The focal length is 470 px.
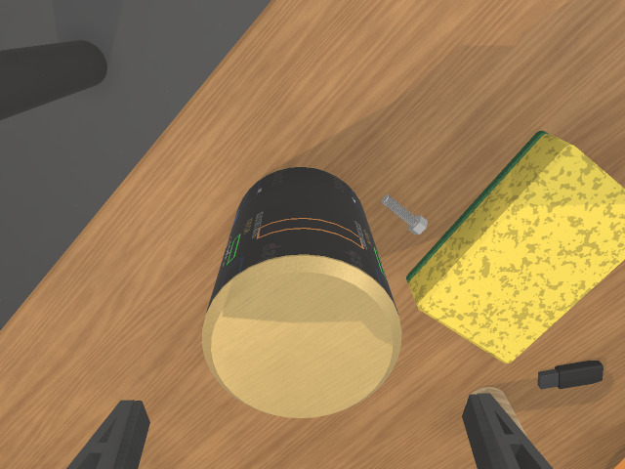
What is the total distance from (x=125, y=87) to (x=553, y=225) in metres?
0.957

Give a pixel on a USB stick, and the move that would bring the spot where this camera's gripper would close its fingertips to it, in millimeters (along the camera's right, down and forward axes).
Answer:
(571, 375), offset (174, 44, 179)

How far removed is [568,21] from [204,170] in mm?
197

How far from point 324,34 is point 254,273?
132mm

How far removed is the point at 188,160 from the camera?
0.253 metres

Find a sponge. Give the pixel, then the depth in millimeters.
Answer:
[524,249], 244 millimeters

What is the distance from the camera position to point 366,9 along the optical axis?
0.736 ft

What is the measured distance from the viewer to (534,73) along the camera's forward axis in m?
0.239

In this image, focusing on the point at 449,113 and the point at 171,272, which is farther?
the point at 171,272

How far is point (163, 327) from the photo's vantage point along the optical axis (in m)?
0.298

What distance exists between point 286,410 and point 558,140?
0.181m

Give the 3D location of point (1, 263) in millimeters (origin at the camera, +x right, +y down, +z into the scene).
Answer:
(-759, 70, 1155)

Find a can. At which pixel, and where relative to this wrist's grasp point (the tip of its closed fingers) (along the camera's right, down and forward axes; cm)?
(301, 300), offset (-0.2, -2.7, 2.7)

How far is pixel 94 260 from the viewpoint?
277mm

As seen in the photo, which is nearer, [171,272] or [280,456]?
[171,272]

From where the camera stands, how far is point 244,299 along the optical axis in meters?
0.162

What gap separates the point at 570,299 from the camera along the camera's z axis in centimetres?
25.8

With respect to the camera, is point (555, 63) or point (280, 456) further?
point (280, 456)

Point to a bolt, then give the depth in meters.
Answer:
[412, 220], 0.264 meters

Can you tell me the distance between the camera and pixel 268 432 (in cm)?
33.9

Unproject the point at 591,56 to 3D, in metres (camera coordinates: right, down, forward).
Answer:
(0.139, -0.089, 0.236)
